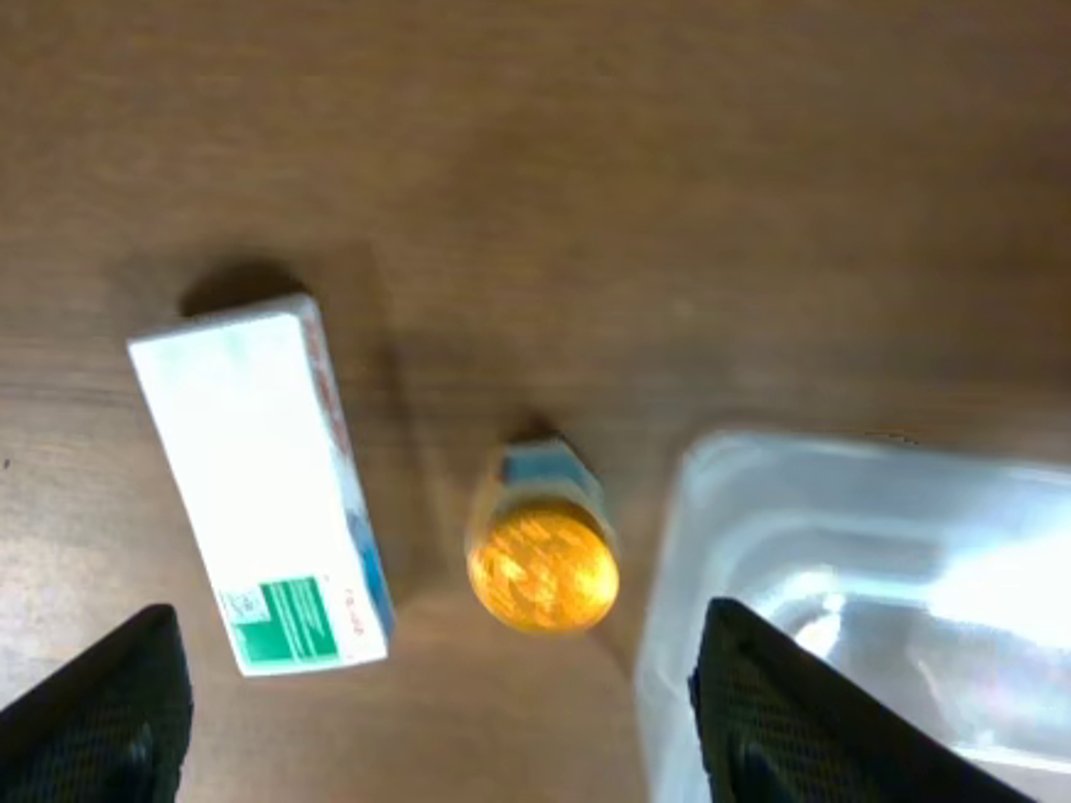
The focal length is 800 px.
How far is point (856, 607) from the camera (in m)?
0.27
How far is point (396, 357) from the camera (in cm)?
26.0
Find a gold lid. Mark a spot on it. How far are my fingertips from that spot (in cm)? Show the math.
Where the fingertips would meet: at (439, 644), depth ≈ 9.5 cm
Gold lid: at (541, 561), depth ≈ 22.0 cm
Ahead = object depth − fingertip depth = 22.0 − 9.5 = 12.5 cm
Right of the fingertips ≈ 2.7 cm
Down from the fingertips ≈ 2.1 cm
Straight-line distance = √(ahead² + right² + down²) = √(12.5² + 2.7² + 2.1²) = 13.0 cm
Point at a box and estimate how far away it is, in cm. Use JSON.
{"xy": [237, 369], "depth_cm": 23.6}
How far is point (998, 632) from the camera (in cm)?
27.0
